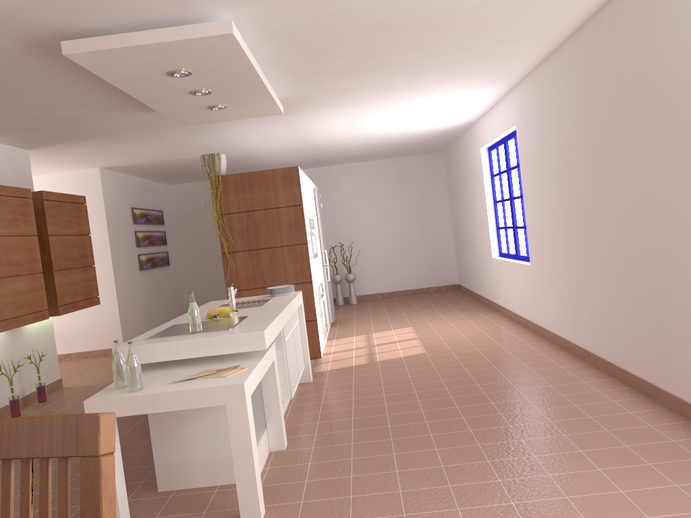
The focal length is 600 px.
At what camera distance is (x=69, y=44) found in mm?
3115

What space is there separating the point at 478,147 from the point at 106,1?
5.80m

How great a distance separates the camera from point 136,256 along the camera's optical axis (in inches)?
348

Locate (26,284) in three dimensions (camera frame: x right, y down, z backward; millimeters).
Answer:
(-2771, 220, -5202)

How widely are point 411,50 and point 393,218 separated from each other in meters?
6.62

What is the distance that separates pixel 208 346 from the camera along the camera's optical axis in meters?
3.17

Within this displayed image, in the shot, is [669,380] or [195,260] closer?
[669,380]

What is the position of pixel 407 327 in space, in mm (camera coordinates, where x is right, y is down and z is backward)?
(778, 854, -7458)

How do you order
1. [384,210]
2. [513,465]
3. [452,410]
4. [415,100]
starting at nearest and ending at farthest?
[513,465], [452,410], [415,100], [384,210]

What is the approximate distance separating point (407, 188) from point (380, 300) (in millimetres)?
2080

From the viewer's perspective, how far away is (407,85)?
5339 millimetres

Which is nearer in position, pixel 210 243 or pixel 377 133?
pixel 377 133

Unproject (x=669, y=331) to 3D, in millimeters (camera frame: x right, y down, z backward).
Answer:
(1874, 420, -3466)

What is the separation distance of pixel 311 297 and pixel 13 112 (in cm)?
311

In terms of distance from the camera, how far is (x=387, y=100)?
5.83 meters

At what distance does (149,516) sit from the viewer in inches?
115

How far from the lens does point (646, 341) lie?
3.77m

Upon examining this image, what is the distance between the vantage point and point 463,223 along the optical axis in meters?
9.62

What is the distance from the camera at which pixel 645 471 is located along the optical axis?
2.78 m

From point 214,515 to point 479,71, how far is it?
405 centimetres

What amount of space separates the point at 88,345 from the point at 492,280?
5.47 meters

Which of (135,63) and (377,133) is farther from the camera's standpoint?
(377,133)

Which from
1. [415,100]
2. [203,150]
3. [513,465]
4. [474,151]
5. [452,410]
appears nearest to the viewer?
[513,465]
